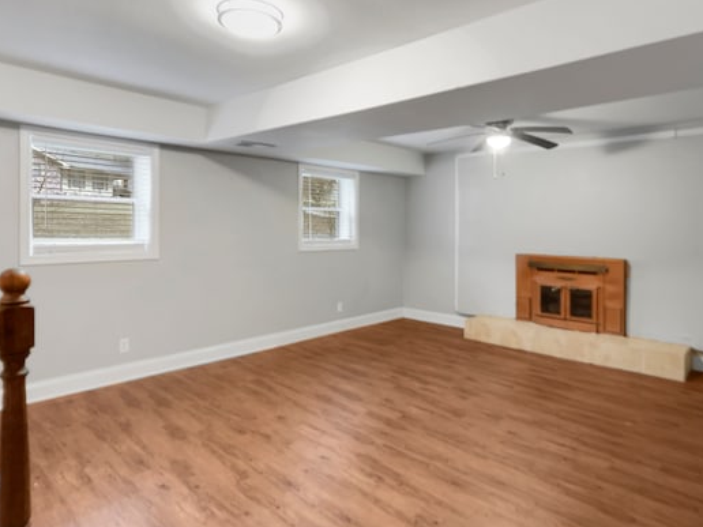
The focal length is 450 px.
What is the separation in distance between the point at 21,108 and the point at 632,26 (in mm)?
3695

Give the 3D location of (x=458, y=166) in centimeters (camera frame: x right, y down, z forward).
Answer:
(148, -134, 635)

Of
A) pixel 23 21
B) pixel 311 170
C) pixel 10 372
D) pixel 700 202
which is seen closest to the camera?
pixel 10 372

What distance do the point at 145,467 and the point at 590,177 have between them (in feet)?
16.9

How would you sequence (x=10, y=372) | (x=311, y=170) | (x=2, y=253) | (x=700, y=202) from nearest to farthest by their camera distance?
(x=10, y=372) → (x=2, y=253) → (x=700, y=202) → (x=311, y=170)

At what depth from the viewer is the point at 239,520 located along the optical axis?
2.12m

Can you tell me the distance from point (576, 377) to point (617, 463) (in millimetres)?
1709

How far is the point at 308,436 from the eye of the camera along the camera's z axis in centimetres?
304

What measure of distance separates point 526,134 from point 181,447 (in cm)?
390

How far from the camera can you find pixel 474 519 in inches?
85.1

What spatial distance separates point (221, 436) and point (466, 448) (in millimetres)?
1633

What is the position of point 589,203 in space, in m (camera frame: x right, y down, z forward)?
(2.68, -0.67, 5.20)

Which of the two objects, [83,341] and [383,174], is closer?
[83,341]

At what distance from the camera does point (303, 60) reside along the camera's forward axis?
3026mm

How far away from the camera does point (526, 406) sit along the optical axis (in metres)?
3.63

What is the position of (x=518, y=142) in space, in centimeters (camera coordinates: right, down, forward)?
(204, -148, 563)

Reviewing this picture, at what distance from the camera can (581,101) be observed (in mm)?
2832

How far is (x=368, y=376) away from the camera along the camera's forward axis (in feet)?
14.2

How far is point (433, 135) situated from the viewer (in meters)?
5.23

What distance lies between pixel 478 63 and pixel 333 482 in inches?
95.7

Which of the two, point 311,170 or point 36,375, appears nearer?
point 36,375

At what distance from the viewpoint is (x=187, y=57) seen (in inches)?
116

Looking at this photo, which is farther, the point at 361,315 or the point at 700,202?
the point at 361,315
